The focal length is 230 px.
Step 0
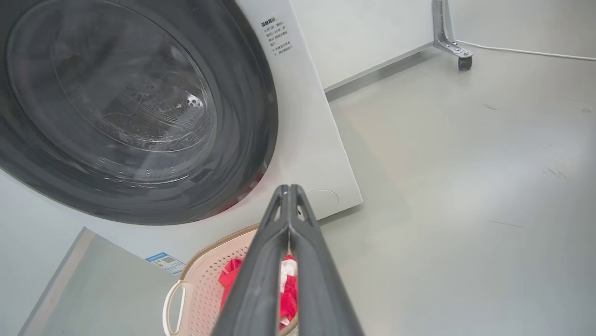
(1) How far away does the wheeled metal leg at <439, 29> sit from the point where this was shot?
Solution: It's 35.6 in away.
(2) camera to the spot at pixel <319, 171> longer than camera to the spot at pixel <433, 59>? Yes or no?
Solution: No
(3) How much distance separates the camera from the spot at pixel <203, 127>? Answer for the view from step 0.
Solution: About 16.4 in from the camera.
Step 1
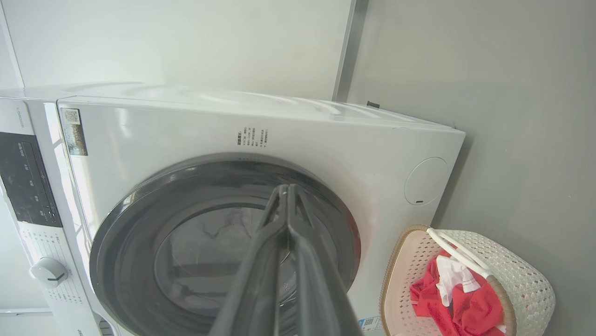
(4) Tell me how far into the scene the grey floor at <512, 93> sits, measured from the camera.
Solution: 16.3 in.
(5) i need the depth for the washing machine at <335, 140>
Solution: That's 15.9 in.
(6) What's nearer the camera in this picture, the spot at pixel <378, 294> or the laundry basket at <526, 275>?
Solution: The laundry basket at <526, 275>, I think.
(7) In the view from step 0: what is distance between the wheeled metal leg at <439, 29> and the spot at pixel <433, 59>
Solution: Just about 5.2 in.
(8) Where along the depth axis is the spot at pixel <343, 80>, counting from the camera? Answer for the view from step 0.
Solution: Around 39.8 in.
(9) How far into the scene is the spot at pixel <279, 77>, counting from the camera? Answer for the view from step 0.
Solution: Its depth is about 14.3 in.
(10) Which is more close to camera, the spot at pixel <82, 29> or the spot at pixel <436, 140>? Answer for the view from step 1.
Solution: The spot at pixel <436, 140> is closer to the camera.
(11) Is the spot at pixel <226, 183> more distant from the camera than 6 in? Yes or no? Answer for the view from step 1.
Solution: Yes
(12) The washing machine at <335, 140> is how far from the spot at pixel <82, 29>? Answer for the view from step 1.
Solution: 36.9 in
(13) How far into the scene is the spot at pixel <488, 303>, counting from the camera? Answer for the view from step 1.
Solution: Its depth is about 13.8 in.
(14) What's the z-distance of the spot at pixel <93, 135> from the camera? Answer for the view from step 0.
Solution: Around 16.4 in.
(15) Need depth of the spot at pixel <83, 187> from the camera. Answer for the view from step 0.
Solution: Approximately 17.2 in.
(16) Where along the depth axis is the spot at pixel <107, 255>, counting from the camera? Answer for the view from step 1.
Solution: It's 14.5 in away.
